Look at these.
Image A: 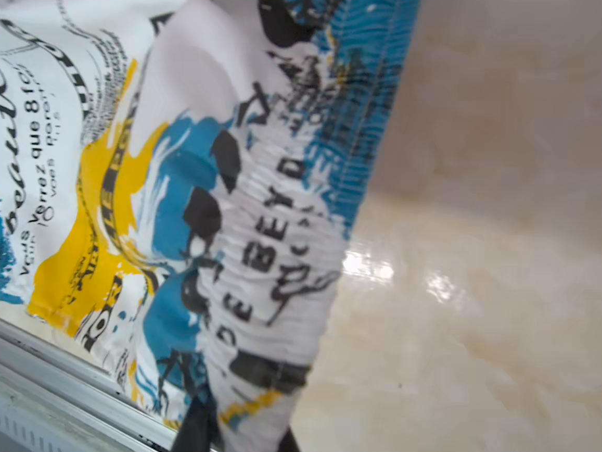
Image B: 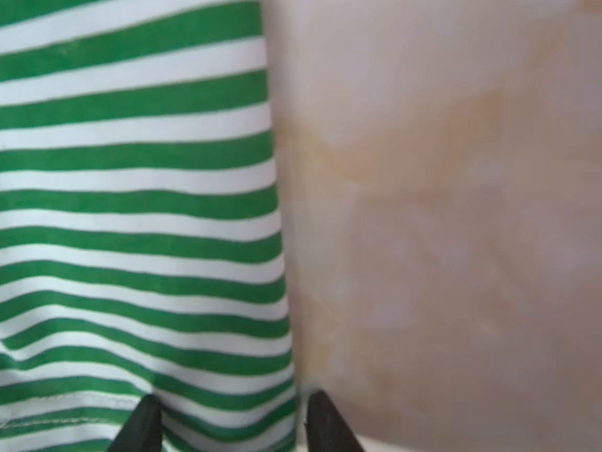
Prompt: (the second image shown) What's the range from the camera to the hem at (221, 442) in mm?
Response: 91 millimeters

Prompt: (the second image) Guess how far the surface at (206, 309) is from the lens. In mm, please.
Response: 78 millimeters

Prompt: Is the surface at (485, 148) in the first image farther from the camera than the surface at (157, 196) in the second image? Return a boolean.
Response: true

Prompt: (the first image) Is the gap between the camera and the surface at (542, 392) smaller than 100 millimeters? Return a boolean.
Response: false

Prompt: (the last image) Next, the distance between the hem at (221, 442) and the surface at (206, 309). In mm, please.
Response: 37 millimeters

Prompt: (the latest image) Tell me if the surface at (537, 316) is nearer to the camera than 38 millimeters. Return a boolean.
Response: false

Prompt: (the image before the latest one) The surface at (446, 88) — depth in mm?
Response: 148 millimeters

